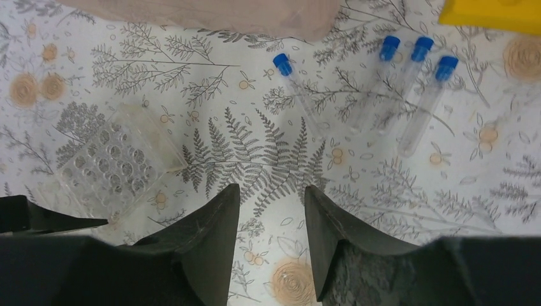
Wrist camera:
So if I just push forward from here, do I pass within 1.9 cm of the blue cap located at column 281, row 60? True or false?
true
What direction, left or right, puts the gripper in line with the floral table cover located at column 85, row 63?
Going by the photo, left.
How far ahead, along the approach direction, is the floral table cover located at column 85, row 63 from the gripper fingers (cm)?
About 18.5 cm along the axis.
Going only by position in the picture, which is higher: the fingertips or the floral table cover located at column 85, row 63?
The floral table cover located at column 85, row 63 is higher in the picture.
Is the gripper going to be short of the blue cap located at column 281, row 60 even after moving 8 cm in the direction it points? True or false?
true
